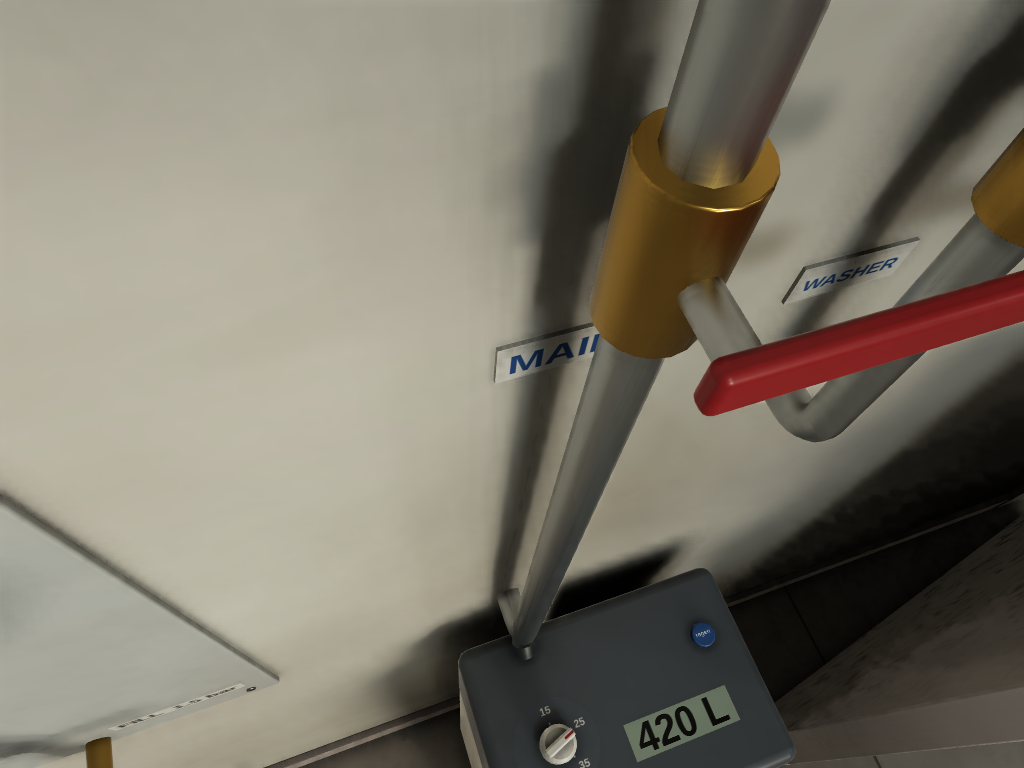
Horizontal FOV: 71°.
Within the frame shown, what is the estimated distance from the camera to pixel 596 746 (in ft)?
2.007

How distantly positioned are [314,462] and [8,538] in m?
0.112

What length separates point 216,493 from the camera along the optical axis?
0.991 ft

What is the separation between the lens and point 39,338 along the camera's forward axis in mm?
193

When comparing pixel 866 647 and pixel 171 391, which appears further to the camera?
pixel 866 647

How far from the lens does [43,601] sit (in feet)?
1.048

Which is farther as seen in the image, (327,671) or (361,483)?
(327,671)

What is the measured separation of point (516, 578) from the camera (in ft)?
2.025

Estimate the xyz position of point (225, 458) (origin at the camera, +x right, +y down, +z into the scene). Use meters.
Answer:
(-0.112, 0.029, 0.280)

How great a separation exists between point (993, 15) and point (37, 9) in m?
0.247

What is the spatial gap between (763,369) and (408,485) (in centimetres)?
24.0

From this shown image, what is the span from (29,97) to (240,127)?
0.039 meters

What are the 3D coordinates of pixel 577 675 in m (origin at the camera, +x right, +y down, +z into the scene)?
(0.058, 0.260, 0.640)

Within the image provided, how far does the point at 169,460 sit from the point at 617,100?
0.664 feet

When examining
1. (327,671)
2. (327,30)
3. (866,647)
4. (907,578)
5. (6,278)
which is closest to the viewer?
(327,30)

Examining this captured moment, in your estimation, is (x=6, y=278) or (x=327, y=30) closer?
(x=327, y=30)

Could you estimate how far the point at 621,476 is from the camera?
473mm

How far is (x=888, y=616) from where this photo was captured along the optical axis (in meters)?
1.334

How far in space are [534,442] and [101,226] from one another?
0.240 meters

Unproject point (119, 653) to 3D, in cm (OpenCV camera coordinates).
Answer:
(-22.6, 15.5, 41.3)

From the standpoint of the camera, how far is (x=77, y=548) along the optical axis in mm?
295

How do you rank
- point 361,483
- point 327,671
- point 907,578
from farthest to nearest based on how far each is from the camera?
point 907,578
point 327,671
point 361,483

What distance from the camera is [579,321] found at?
0.930 ft
